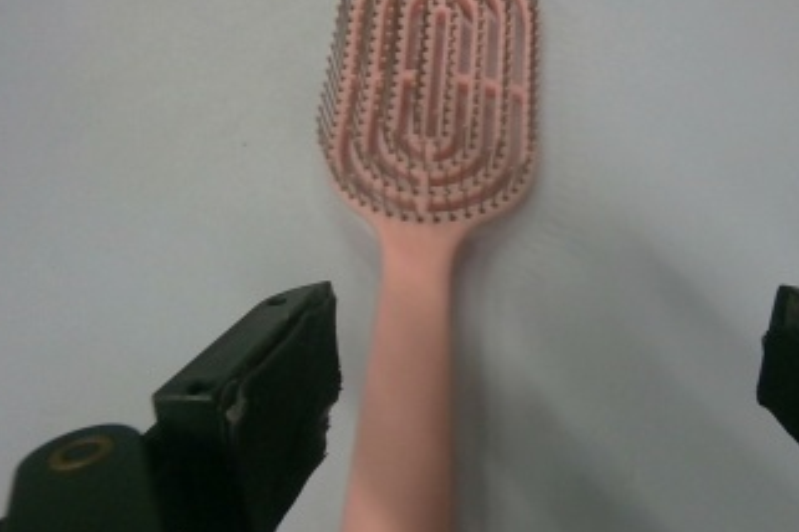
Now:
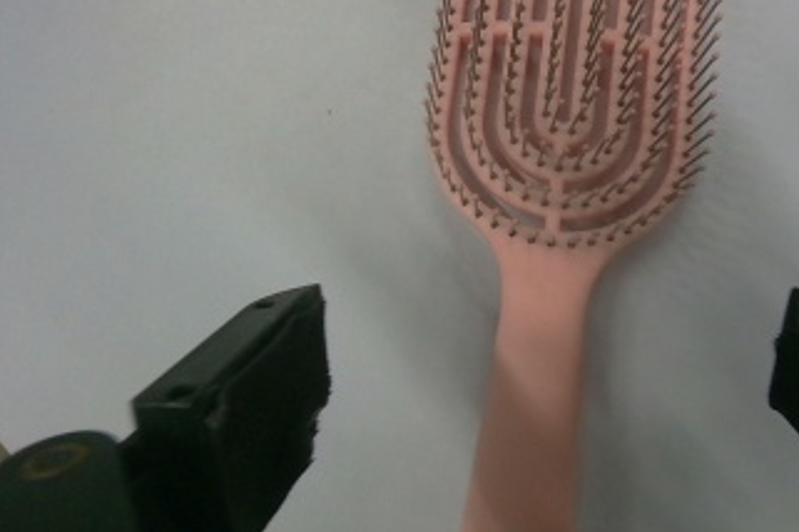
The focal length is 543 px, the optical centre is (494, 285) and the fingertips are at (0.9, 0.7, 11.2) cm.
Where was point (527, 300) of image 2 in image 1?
[402, 266]
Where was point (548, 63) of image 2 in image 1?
[416, 96]
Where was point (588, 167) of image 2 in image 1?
[449, 168]
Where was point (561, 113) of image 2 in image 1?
[428, 131]
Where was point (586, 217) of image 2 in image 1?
[449, 201]
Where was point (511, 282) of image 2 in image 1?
[389, 252]
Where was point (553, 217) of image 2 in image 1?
[423, 202]
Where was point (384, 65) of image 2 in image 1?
[288, 108]
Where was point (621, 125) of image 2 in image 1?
[475, 139]
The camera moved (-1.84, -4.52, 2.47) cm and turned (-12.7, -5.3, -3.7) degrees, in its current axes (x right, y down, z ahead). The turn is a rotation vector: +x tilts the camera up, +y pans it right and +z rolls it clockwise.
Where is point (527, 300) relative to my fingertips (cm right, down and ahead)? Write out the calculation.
Match in image 1: (402, 266)
Lens distortion: small
Without the rotation = (402, 266) rotated by (12.7, 5.3, 3.7) degrees = (456, 139)
Shift in y = 139 - 300 = -161 px
Pixels from centre = 139 - 285 = -146 px
Depth = (focal length · move down - pixels from centre · move ahead) / shift = (543 · (-4.52) - (-146) · 2.47) / (-161) = (-2454.36 - (-360.62)) / (-161) = -2093.74 / (-161) = 13.0 cm
Right of the camera = (x - centre x) · depth / focal length = (527 - 494) · 13.0 / 543 = 0.8 cm
Down from the camera = (y - centre y) · depth / focal length = (300 - 285) · 13.0 / 543 = 0.4 cm
Offset = (right, down, depth) - fingertips = (0.8, 0.4, 13.0) - (0.9, 0.7, 11.2) = (-0.1, -0.3, 1.8) cm
Between the fingers? no
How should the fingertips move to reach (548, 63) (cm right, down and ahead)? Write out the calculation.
Match in image 1: (416, 96)
Lens distortion: small
Without the rotation = (416, 96) rotated by (12.7, 5.3, 3.7) degrees = (479, -54)
Shift in y = -54 - 63 = -117 px
Pixels from centre = -54 - 285 = -339 px
Depth = (focal length · move down - pixels from centre · move ahead) / shift = (543 · (-4.52) - (-339) · 2.47) / (-117) = (-2454.36 - (-837.33)) / (-117) = -1617.03 / (-117) = 13.8 cm
Right of the camera = (x - centre x) · depth / focal length = (548 - 494) · 13.8 / 543 = 1.4 cm
Down from the camera = (y - centre y) · depth / focal length = (63 - 285) · 13.8 / 543 = -5.6 cm
Offset = (right, down, depth) - fingertips = (1.4, -5.6, 13.8) - (0.9, 0.7, 11.2) = (0.5, -6.3, 2.6) cm
Between the fingers? no
